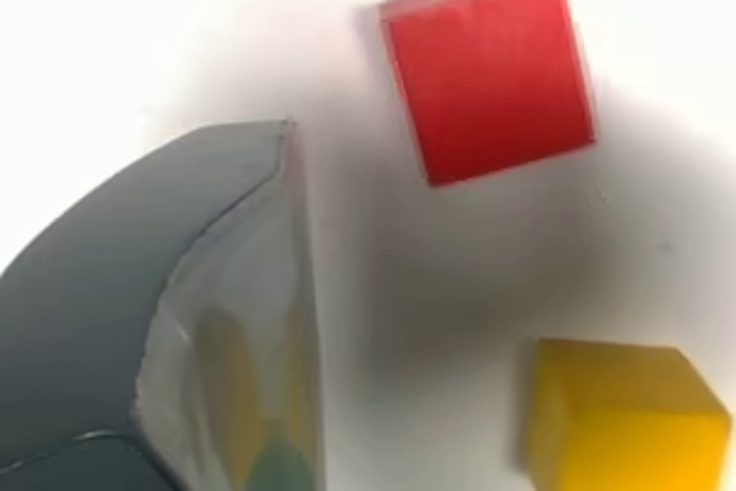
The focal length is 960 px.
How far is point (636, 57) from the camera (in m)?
0.246
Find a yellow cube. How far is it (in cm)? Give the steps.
Pixel: (627, 426)
Opposite edges: (526, 432), (722, 457)
Size in pixels = √((722 − 526)² + (457 − 432)²) = 198 px
True size ≈ 5.3 cm
Depth = focal length × true size ÷ size in pixels = 960 × 5.3 ÷ 198 = 25.7 cm
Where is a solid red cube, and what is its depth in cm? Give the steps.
Pixel: (485, 52)
Opposite edges: (404, 96), (578, 48)
Size in pixels = √((578 − 404)² + (96 − 48)²) = 180 px
True size ≈ 3.9 cm
Depth = focal length × true size ÷ size in pixels = 960 × 3.9 ÷ 180 = 20.8 cm
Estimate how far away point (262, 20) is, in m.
0.248
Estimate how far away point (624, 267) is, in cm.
26.3
